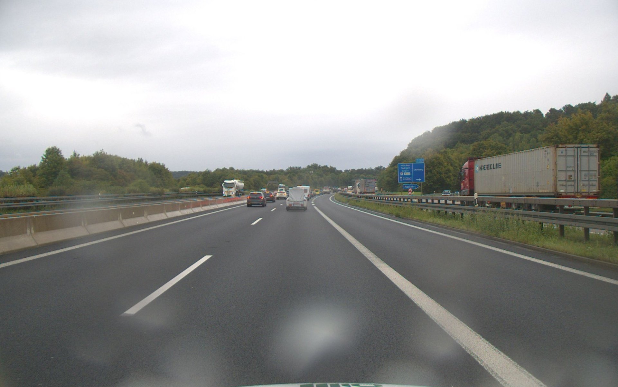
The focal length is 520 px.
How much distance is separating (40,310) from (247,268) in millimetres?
4475

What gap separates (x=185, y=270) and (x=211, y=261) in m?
1.30

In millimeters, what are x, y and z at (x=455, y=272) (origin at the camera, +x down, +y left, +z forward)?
(1529, -2747, 10103)

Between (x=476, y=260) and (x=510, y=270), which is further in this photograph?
(x=476, y=260)

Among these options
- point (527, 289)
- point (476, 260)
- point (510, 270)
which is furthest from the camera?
point (476, 260)

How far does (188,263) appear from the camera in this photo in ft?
36.3

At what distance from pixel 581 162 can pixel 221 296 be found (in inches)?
966

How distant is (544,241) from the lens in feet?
48.8

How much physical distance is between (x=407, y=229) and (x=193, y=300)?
15592mm

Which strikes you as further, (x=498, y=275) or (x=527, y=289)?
(x=498, y=275)

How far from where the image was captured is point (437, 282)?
8879 mm

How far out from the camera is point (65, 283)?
345 inches

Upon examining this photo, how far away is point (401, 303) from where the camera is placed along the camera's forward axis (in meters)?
7.25

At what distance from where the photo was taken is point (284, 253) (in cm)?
1286

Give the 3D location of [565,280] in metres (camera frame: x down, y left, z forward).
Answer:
(1.56, -4.57, 9.46)

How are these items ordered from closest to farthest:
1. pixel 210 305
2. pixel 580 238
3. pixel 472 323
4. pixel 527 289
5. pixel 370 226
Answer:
pixel 472 323
pixel 210 305
pixel 527 289
pixel 580 238
pixel 370 226

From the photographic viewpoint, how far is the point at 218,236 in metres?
17.8

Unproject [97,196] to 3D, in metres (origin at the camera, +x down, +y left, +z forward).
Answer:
(0.67, 24.55, 59.00)

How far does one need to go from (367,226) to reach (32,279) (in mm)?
16795

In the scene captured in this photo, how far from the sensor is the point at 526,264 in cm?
1128

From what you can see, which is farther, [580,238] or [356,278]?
[580,238]

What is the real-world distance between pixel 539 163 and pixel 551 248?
1694 centimetres

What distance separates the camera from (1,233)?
492 inches
